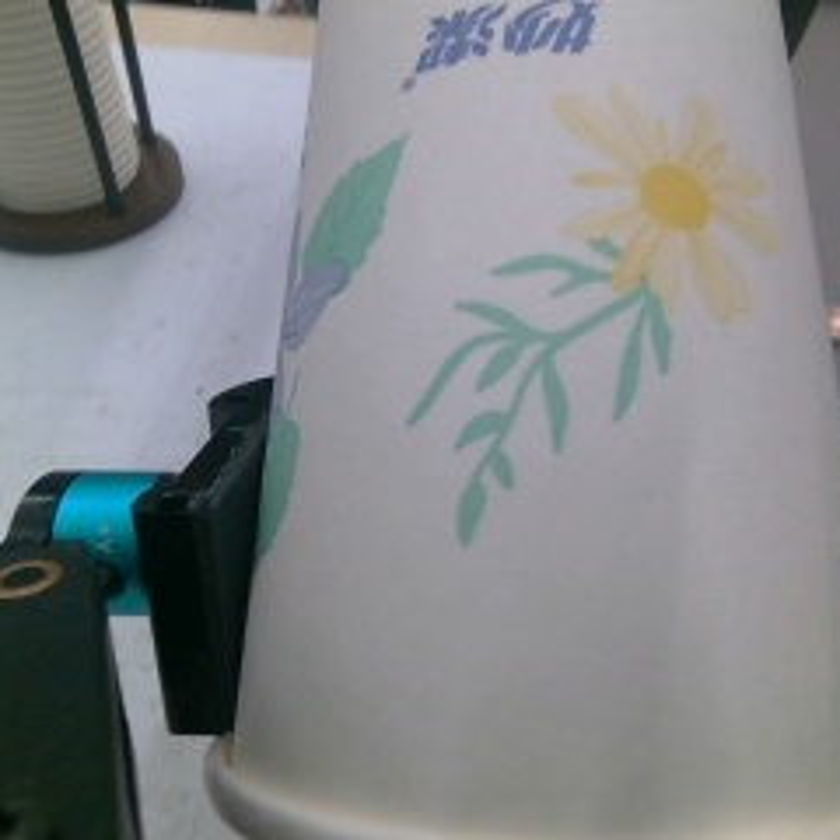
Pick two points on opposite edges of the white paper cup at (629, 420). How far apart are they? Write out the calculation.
Physical size: about 5.7 cm
Edge pixels: (274, 420), (838, 420)
Size in the image = 838 - 274 = 564 px
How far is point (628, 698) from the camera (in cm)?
6.1
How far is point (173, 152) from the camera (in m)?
0.388
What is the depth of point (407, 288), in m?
0.073
